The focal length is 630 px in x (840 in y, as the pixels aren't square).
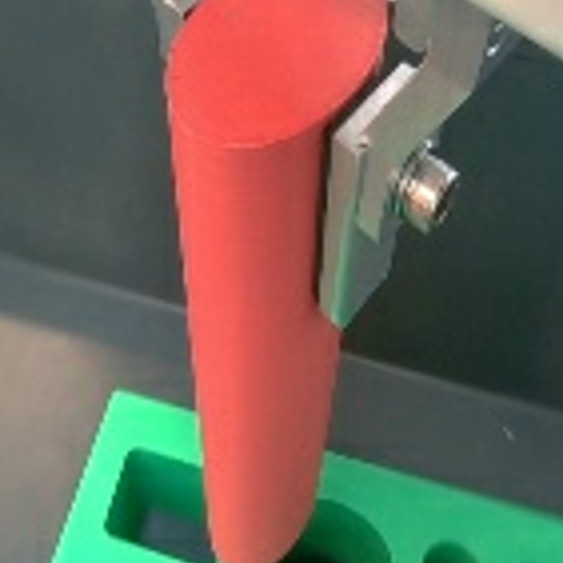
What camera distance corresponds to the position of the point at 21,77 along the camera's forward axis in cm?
33.7

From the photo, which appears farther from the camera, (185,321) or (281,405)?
(185,321)

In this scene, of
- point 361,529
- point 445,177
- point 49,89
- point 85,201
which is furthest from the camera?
point 85,201

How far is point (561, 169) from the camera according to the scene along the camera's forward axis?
0.983 ft

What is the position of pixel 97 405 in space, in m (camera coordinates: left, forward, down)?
(0.108, 0.356, 0.054)

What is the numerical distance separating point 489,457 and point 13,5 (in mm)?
309

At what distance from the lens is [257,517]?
183 mm

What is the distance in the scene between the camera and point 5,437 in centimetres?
34.4

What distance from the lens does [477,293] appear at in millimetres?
339

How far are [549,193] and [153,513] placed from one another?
23.1 cm

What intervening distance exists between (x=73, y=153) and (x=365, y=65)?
0.28m

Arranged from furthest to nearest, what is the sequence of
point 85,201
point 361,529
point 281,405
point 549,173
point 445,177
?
1. point 85,201
2. point 549,173
3. point 361,529
4. point 281,405
5. point 445,177

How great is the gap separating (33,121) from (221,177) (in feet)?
0.92

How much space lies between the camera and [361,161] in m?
0.11

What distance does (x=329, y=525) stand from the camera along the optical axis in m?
0.29

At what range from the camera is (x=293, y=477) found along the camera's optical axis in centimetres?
17.7

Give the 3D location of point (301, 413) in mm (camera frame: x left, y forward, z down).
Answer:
(-5, 160, 26)

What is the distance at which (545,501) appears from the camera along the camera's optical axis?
0.33 metres

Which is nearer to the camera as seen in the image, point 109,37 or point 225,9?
point 225,9

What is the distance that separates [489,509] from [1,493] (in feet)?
0.82

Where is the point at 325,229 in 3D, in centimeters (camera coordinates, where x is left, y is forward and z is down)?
(-0.8, 12.1, -0.7)

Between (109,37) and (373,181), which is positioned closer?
(373,181)

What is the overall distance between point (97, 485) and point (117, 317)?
0.12 metres
